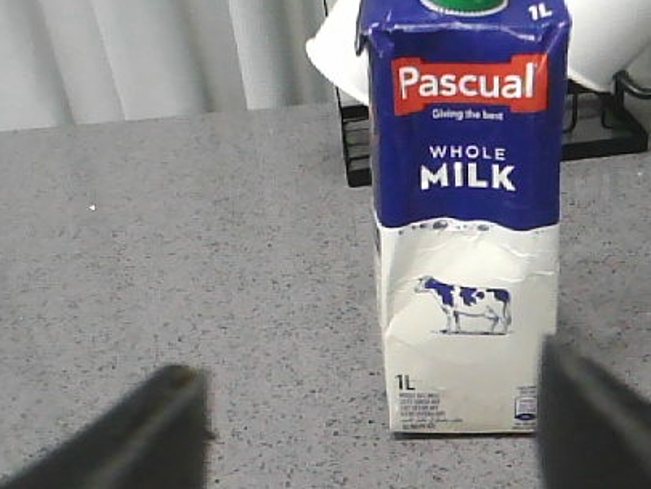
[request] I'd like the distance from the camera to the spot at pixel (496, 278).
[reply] Looks like 12.1 inches.
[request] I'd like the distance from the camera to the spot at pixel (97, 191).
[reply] Looks like 24.8 inches.
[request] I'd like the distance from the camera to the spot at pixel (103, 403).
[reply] Looks like 16.3 inches.
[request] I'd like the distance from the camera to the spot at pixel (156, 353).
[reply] Looks like 17.5 inches.
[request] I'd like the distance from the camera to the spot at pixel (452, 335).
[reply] Looks like 12.7 inches.
